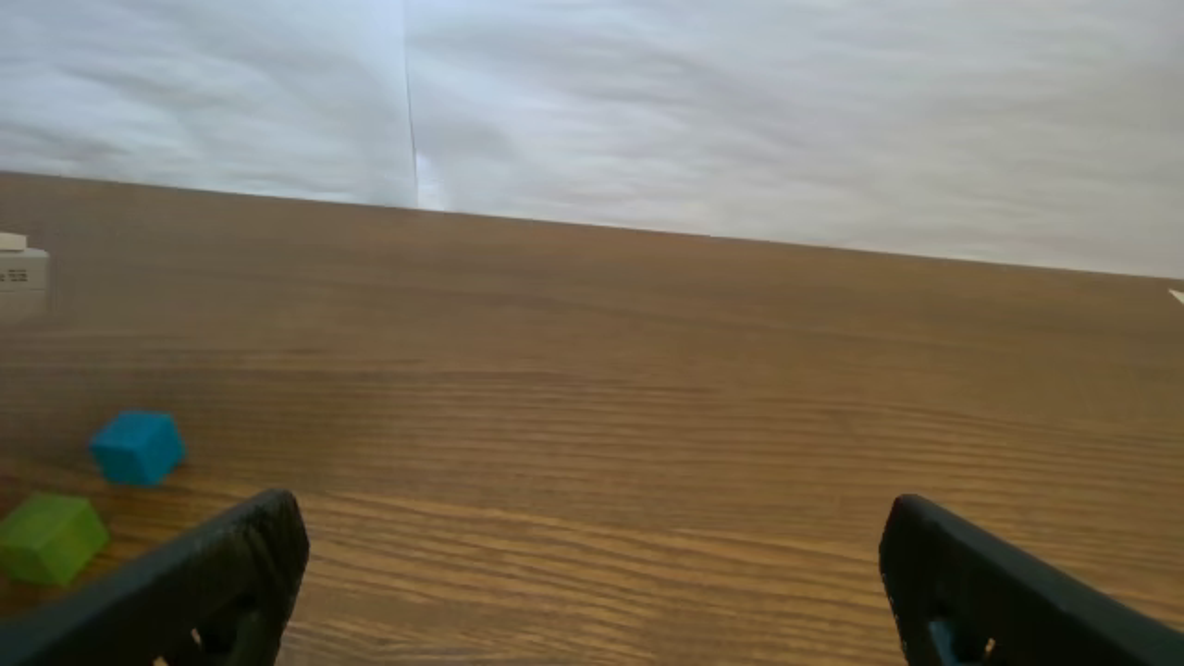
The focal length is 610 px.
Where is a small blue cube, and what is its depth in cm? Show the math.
Location: (137, 446)
Edges: (121, 413), (156, 484)
Size in pixels = √((156 − 121)² + (484 − 413)²) = 79 px
Physical size ≈ 4.2 cm
Depth = focal length × physical size ÷ size in pixels = 610 × 4.2 ÷ 79 = 32.4 cm
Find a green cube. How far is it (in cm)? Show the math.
Location: (50, 533)
Edges: (54, 494), (54, 583)
Size in pixels = 583 − 494 = 89 px
Physical size ≈ 3.8 cm
Depth = focal length × physical size ÷ size in pixels = 610 × 3.8 ÷ 89 = 26.0 cm
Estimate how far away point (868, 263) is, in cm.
59.8
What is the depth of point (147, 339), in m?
0.42
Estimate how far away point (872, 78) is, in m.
0.53
